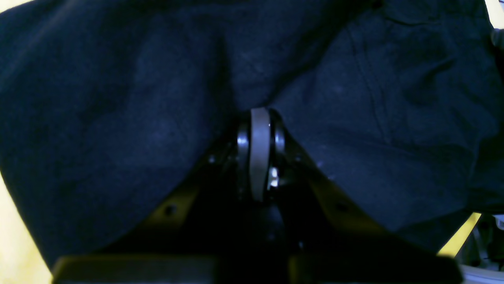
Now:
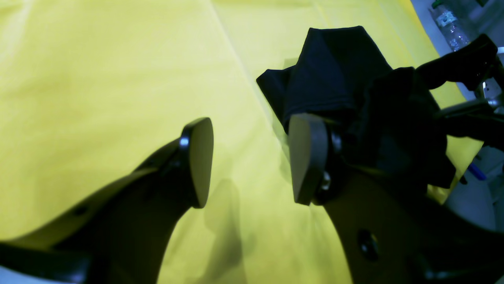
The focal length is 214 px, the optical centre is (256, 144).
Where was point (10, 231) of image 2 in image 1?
out of view
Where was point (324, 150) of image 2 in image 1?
moved
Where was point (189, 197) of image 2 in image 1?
on the gripper
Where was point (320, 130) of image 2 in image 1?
moved
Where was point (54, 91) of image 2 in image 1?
out of view
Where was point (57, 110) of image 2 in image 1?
out of view
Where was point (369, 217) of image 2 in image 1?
on the gripper
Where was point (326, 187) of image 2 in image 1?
on the gripper
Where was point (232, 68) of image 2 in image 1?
out of view
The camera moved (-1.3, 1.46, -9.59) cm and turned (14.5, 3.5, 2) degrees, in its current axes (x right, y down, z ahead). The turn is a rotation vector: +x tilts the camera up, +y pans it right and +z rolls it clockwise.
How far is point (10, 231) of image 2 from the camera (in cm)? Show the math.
Same point in image 1: out of view, so can't triangulate
Estimated depth ≈ 12.7 cm
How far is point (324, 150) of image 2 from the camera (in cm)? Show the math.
Same point in image 1: it moved, so can't triangulate
Estimated depth ≈ 8.2 cm
